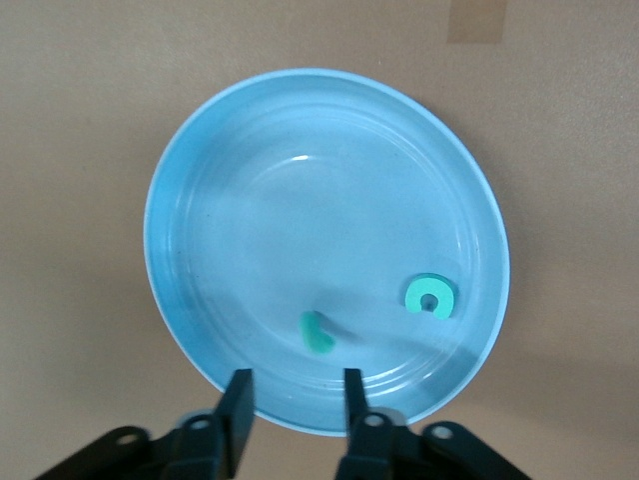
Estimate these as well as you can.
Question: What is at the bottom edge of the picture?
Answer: Two black gripper fingers

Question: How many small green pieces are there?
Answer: There are two small green pieces.

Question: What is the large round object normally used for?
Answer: It is normally used for holding or serving food.

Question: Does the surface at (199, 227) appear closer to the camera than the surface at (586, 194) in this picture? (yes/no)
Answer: no

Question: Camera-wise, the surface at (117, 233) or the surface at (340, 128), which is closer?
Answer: the surface at (340, 128)

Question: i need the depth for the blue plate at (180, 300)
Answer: 23.8 centimeters

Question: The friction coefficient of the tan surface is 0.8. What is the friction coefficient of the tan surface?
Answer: 0.8

